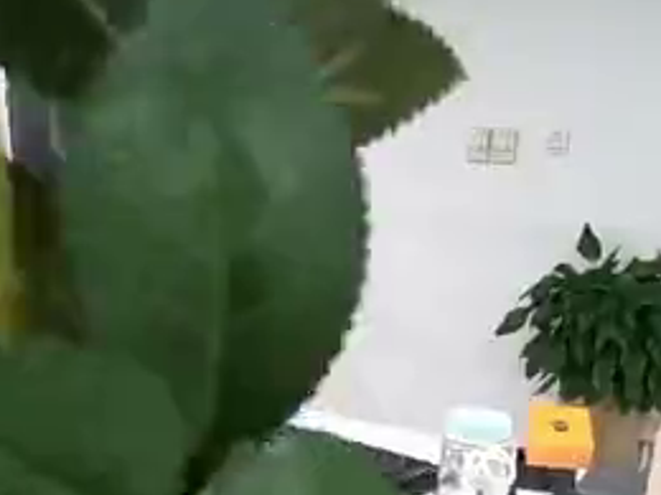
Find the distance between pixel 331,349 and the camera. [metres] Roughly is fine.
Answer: 0.11 m, roughly.
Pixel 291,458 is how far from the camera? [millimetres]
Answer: Estimated at 115 mm.
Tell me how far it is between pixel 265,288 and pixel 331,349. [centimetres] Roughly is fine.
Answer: My estimate is 1 cm.
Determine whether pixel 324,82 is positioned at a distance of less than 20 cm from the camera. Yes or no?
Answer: Yes
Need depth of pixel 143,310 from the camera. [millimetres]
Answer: The depth is 103 mm.
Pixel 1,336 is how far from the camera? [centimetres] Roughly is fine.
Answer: I'd estimate 10 cm.
